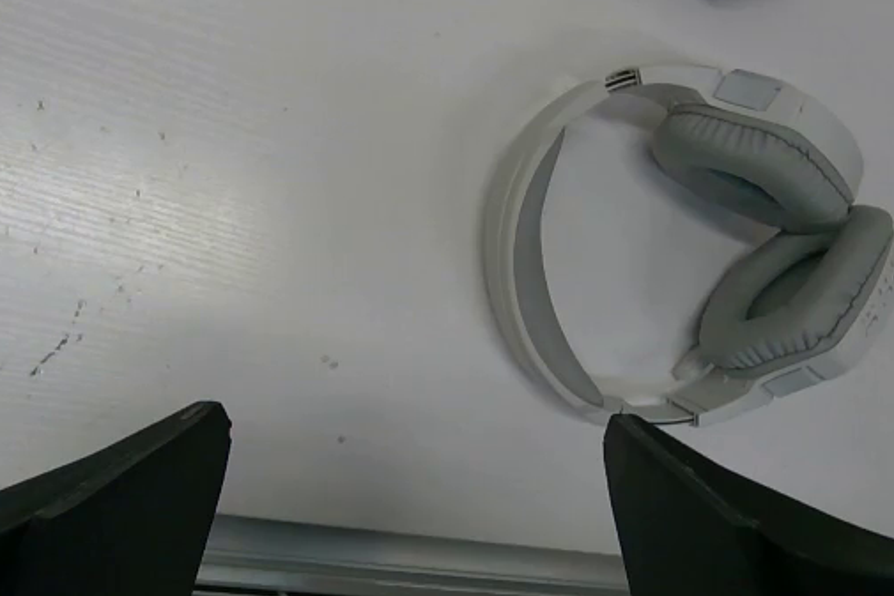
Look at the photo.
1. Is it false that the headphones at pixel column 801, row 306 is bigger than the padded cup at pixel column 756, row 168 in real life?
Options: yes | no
no
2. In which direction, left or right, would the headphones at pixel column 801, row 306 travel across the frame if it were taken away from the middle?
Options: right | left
right
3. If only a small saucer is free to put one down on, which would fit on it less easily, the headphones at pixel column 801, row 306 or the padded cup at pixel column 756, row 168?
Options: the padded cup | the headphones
the headphones
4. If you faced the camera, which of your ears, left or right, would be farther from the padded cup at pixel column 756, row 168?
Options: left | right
right
